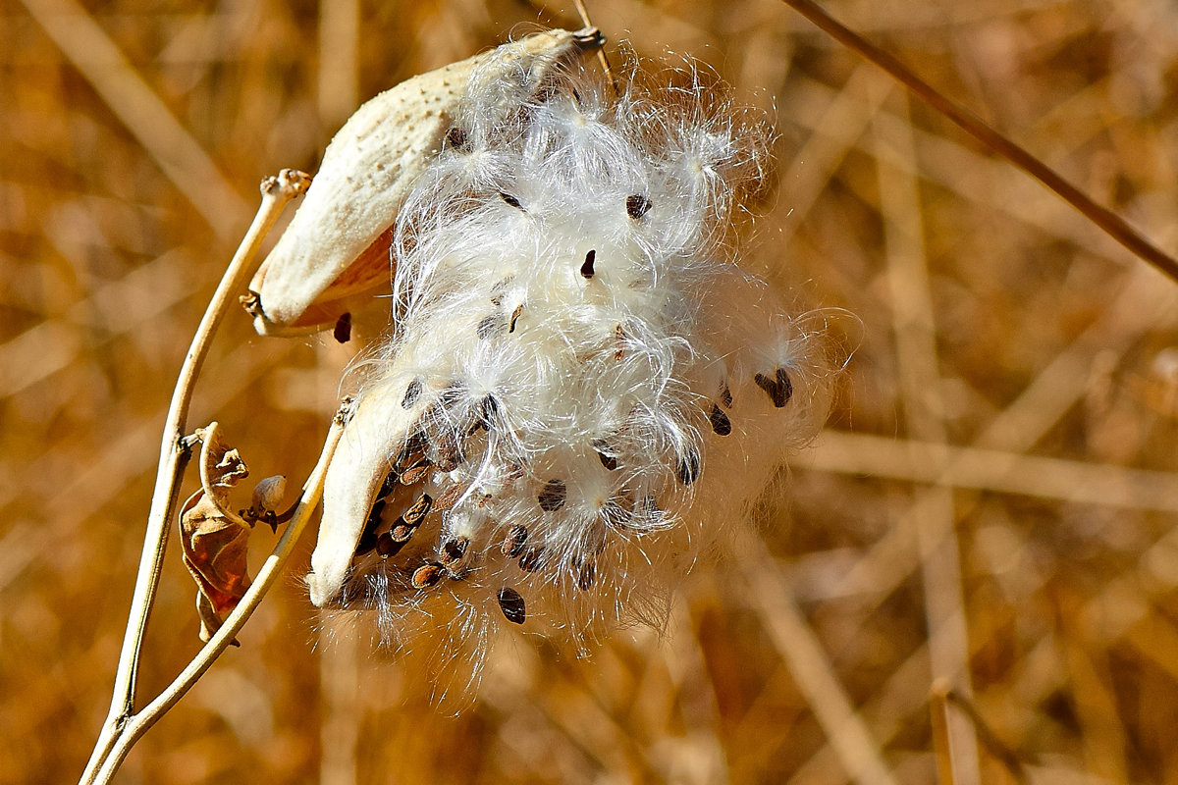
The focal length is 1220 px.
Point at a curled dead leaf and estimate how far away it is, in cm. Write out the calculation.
Pixel: (213, 558)
Edges: (202, 490), (235, 642)
Size in the image = √((235 − 202)² + (642 − 490)²) = 156 px
Physical size ≈ 2.9 cm
Distance from the camera = focal length × physical size ÷ size in the image = 1220 × 2.9 ÷ 156 = 22.7 cm
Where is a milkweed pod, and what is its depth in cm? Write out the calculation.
Pixel: (382, 183)
Edges: (254, 325), (587, 28)
Size in the image = √((587 − 254)² + (325 − 28)²) = 446 px
Physical size ≈ 8.7 cm
Distance from the camera = focal length × physical size ÷ size in the image = 1220 × 8.7 ÷ 446 = 23.8 cm
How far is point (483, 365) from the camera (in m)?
0.227
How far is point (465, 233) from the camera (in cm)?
23.8
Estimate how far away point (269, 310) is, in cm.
24.9
